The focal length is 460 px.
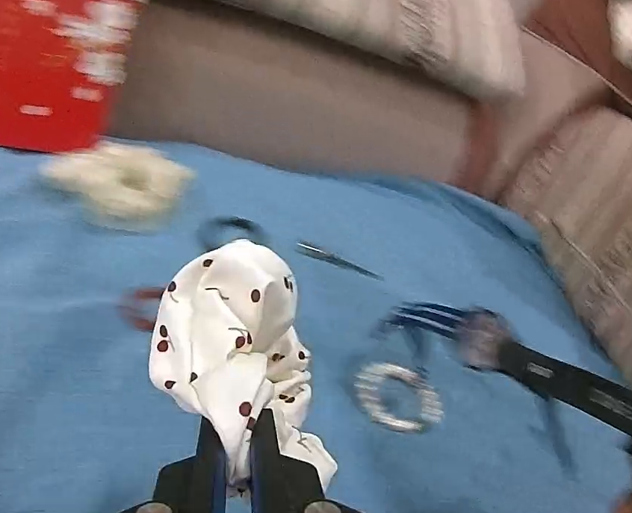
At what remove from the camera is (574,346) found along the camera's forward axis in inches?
20.74

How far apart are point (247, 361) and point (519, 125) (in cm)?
78.9

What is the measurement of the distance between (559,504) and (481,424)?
0.113 meters

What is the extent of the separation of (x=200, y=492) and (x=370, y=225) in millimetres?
481

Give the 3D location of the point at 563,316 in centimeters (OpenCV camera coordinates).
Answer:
(37.3, 7.8, 61.1)

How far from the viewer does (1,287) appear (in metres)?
0.258

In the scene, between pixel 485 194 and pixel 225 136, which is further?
pixel 485 194

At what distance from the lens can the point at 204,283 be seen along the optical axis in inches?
5.41

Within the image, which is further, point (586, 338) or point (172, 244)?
point (586, 338)

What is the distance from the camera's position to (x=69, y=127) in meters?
0.396

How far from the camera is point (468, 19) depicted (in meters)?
0.595

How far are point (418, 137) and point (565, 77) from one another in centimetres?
36.7

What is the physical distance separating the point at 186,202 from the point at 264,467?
368 millimetres

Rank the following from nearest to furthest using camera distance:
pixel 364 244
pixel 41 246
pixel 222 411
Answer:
pixel 222 411, pixel 41 246, pixel 364 244

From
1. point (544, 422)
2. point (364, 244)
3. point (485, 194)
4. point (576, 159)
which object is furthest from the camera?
point (485, 194)

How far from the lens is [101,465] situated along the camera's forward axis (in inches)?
8.36

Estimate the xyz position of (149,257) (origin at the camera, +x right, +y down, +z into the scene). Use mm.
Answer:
(-133, 0, 350)

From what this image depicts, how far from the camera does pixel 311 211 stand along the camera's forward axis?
0.517 meters

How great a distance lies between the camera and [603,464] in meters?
0.397

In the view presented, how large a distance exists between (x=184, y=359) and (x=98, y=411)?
0.153 meters

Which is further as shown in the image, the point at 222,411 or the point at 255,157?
the point at 255,157

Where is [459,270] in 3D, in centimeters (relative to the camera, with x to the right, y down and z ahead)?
(17.9, 1.5, 55.4)

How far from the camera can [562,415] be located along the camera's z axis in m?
0.428
